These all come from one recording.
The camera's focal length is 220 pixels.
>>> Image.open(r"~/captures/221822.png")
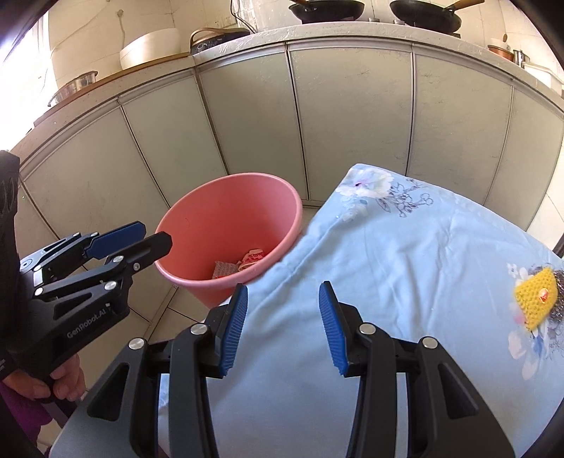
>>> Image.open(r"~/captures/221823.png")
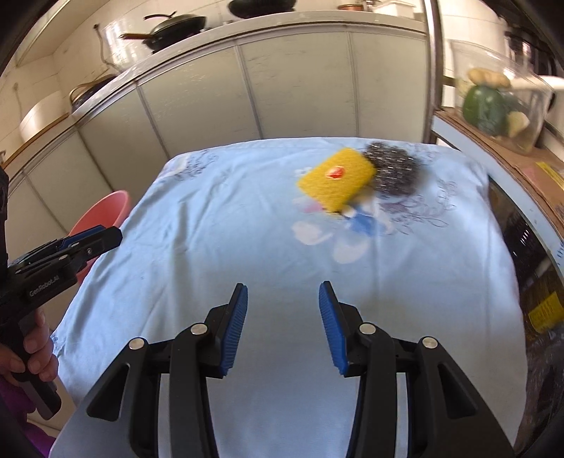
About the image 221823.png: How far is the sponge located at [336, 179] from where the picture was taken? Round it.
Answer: About 21 cm.
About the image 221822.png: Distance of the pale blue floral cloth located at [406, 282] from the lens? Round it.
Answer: About 19 cm.
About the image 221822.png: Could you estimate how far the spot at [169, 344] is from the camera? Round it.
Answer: About 7 cm.
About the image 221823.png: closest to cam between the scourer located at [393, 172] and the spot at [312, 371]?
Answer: The spot at [312, 371].
